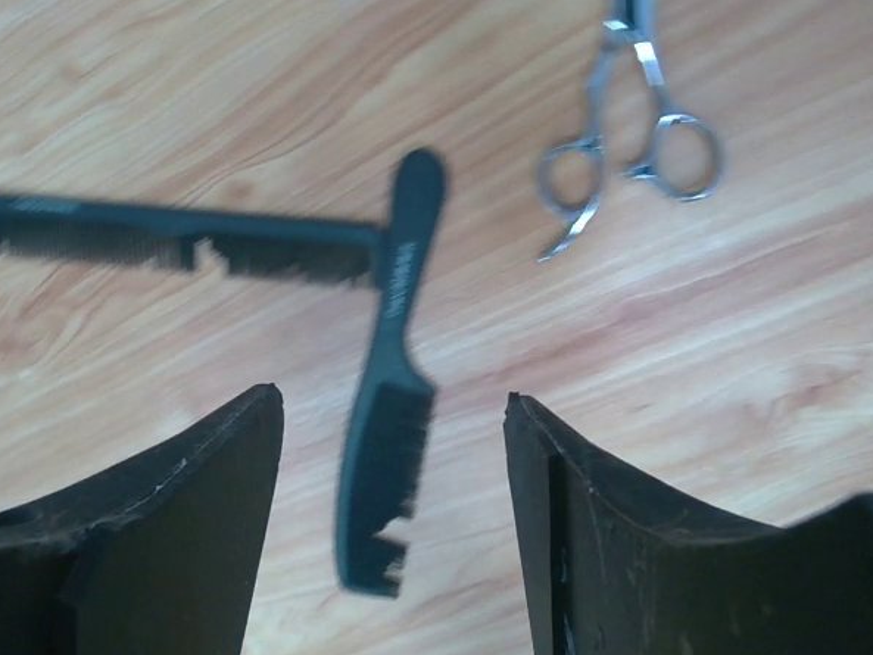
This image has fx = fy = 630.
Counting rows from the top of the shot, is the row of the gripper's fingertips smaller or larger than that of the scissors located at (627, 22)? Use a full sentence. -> The row number is larger for the gripper's fingertips.
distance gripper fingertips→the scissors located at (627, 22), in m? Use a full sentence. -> The straight-line distance between the gripper tips and the scissors located at (627, 22) is 0.149 meters.
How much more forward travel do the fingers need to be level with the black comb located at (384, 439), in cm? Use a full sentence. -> Looking down the gripper's axis, the fingertips are behind the black comb located at (384, 439) by 5.5 centimeters.
